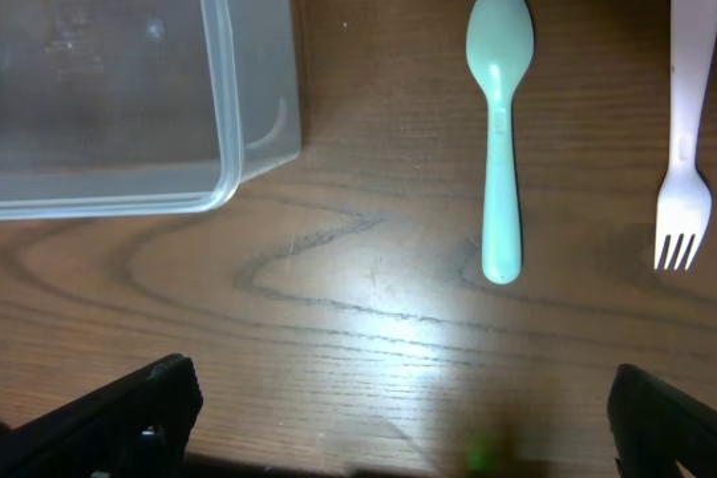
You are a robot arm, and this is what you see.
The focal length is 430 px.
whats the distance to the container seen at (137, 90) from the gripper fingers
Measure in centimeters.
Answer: 26.5
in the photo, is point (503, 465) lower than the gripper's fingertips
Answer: yes
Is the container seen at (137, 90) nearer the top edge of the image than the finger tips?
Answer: yes
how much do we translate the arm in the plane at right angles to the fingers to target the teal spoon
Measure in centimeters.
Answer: 5.0 right, 7.3 up
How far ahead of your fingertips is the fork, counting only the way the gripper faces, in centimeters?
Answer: 13.9
